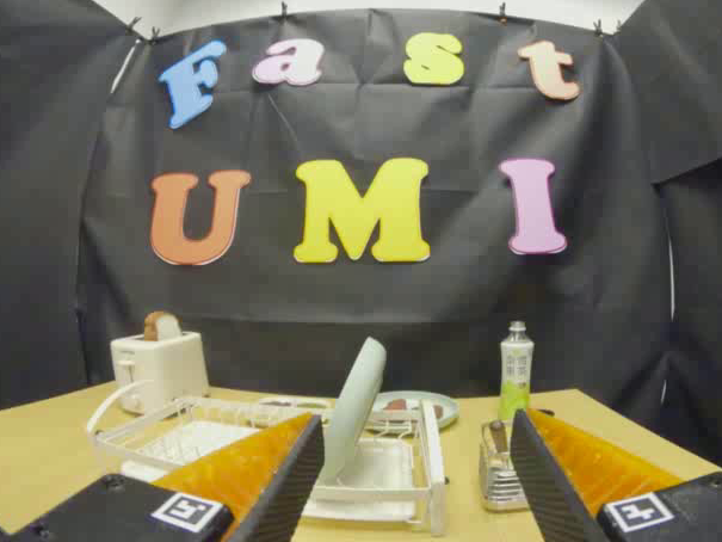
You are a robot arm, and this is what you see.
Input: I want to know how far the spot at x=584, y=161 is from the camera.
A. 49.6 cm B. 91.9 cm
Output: B. 91.9 cm
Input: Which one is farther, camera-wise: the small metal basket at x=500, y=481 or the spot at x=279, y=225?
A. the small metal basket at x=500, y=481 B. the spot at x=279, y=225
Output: B. the spot at x=279, y=225
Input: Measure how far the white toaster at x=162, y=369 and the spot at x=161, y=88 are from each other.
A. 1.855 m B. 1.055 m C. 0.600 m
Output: B. 1.055 m
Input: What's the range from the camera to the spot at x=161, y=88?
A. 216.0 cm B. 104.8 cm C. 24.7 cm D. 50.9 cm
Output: B. 104.8 cm
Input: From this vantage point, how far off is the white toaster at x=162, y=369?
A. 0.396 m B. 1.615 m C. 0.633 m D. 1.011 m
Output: C. 0.633 m
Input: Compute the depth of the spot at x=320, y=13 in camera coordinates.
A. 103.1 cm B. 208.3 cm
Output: A. 103.1 cm
